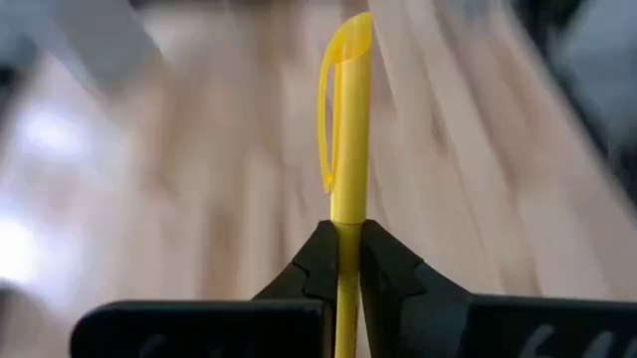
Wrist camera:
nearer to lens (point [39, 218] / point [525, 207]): point [525, 207]
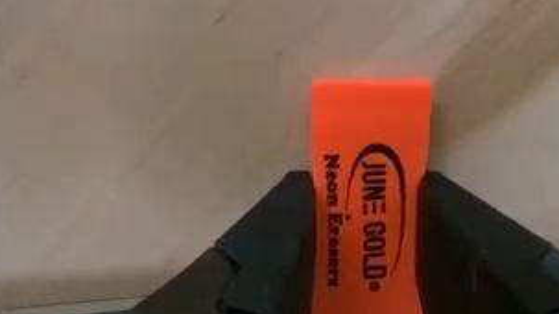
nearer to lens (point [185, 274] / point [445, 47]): point [185, 274]
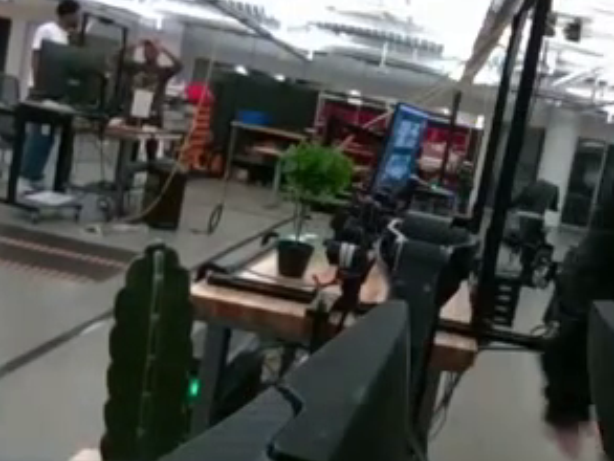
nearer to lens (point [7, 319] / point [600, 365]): point [600, 365]
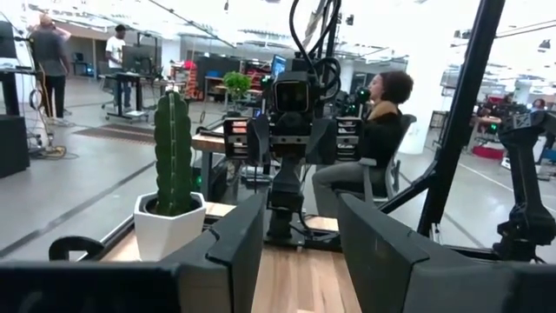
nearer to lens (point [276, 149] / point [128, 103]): point [276, 149]
